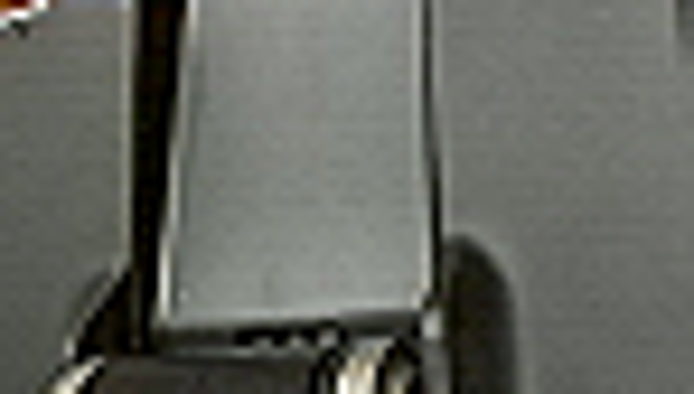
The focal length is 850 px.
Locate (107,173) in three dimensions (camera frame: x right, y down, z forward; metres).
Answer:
(-0.144, -0.014, 0.517)

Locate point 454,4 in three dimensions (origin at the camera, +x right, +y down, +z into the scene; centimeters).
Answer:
(5.6, -9.9, 44.1)

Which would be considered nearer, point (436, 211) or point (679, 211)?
point (679, 211)

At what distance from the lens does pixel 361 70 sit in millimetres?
491

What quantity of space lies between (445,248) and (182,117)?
0.690 feet

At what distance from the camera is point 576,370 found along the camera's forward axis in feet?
1.25

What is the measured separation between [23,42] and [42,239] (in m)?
0.14

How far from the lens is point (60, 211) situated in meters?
0.53

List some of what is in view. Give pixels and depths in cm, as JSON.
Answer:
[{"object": "matching dark plate", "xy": [679, 229], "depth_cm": 38.2}]

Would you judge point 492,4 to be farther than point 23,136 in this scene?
No

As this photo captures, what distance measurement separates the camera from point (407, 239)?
17.95 inches

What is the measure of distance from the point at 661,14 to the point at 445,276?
16.1 centimetres

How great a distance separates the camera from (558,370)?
385mm

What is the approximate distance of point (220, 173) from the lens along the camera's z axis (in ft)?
1.70

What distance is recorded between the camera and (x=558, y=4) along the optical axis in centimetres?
42.0

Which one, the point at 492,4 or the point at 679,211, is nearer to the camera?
the point at 679,211

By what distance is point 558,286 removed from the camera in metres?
0.39

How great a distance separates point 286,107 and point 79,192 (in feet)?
0.45
